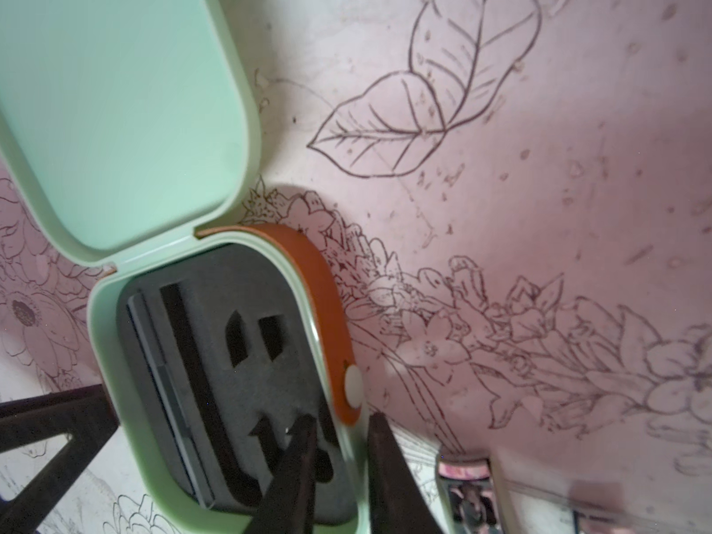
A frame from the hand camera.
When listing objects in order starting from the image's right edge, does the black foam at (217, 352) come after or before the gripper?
after
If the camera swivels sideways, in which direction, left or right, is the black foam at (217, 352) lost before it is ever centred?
right
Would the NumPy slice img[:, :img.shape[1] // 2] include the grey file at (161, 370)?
yes
